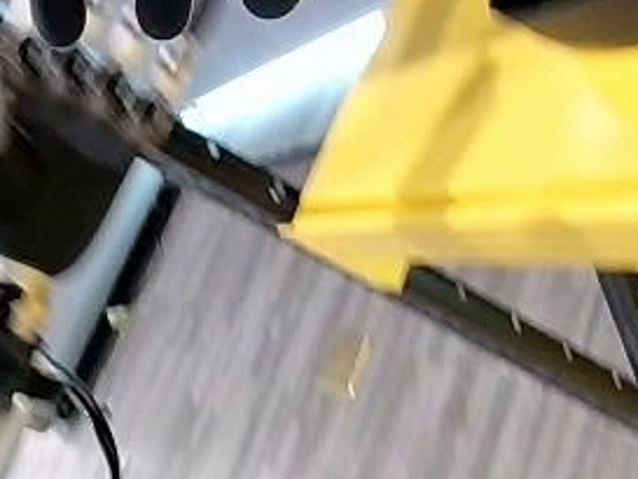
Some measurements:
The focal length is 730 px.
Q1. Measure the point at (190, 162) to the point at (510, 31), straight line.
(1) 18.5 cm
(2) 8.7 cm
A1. (1)

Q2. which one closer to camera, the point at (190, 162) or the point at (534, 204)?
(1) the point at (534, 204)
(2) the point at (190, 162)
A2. (1)

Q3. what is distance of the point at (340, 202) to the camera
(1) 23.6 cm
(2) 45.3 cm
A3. (2)

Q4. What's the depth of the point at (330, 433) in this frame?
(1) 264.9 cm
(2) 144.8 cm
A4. (2)

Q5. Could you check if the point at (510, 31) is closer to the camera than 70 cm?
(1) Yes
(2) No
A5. (1)

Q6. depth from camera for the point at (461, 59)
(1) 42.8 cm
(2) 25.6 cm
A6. (1)

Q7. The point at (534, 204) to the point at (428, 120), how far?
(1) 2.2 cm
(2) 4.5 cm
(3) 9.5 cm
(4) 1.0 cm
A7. (3)

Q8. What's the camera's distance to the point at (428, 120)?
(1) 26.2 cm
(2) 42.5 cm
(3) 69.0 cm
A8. (2)

